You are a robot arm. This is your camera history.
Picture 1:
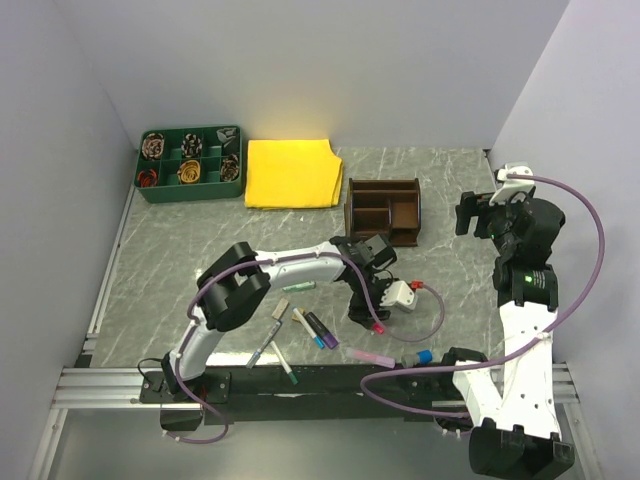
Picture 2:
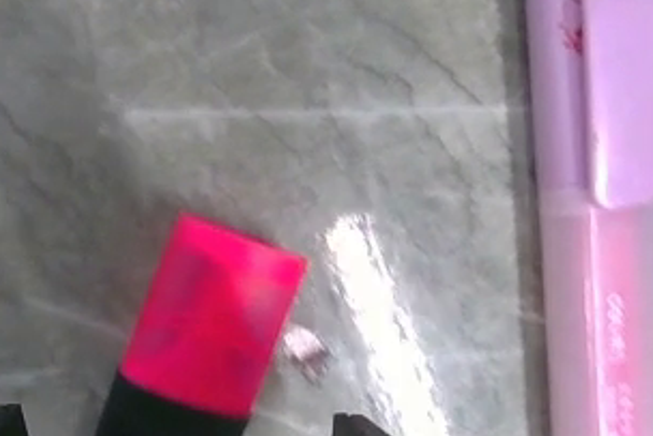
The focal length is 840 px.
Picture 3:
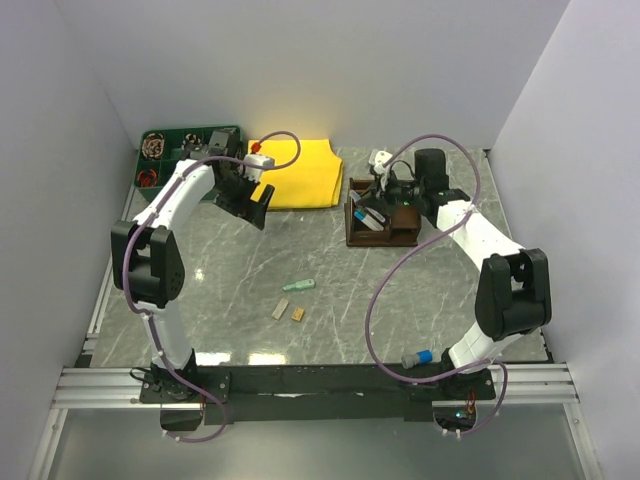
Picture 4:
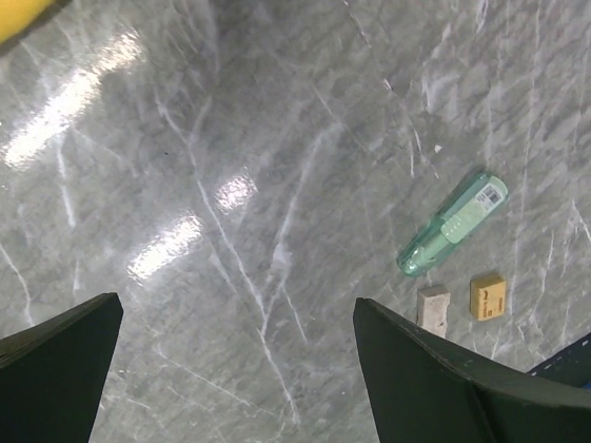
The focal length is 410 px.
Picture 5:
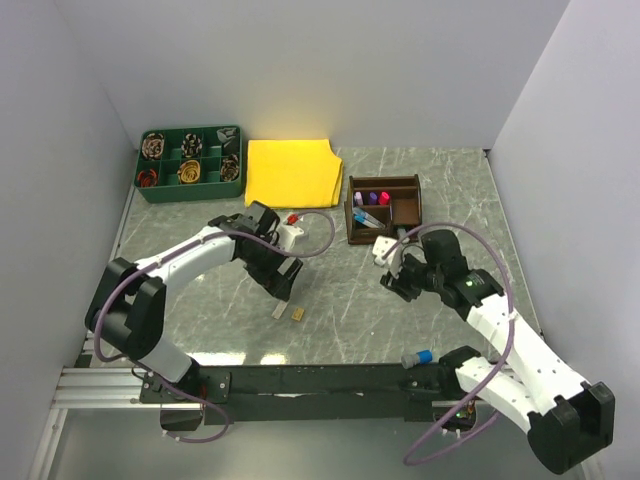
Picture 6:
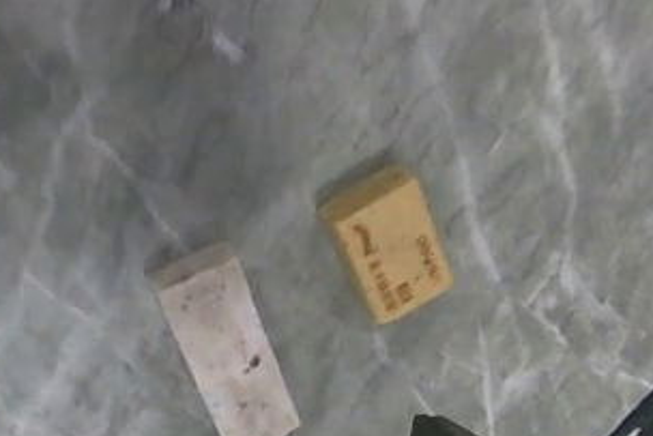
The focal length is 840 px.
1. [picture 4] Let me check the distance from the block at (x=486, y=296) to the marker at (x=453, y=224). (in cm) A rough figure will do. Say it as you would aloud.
eight centimetres
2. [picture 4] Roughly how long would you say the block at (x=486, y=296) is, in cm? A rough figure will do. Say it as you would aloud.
four centimetres
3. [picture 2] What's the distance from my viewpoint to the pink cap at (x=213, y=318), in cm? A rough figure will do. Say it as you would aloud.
fifteen centimetres
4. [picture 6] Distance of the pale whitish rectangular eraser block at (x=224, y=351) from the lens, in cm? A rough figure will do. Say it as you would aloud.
twenty centimetres
